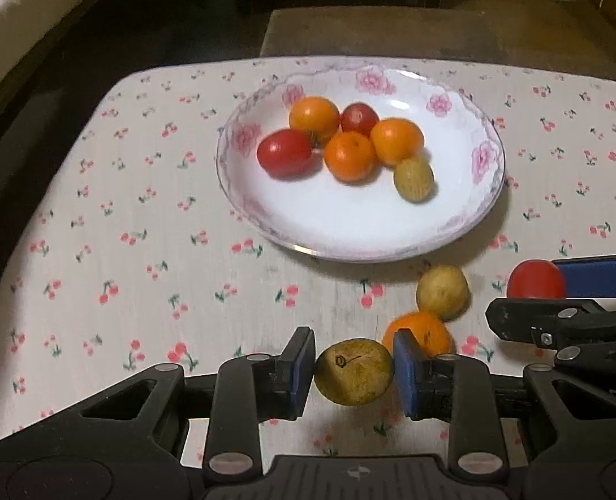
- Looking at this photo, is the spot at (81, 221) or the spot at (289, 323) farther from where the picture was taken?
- The spot at (81, 221)
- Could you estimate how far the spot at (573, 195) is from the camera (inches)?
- 10.4 in
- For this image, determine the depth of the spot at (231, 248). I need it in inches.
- 10.2 in
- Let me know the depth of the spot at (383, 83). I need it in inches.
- 12.3 in
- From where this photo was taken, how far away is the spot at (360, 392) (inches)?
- 5.5 in
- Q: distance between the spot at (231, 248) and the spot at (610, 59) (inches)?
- 44.8 in
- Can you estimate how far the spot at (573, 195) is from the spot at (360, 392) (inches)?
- 9.2 in
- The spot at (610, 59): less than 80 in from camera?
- Yes
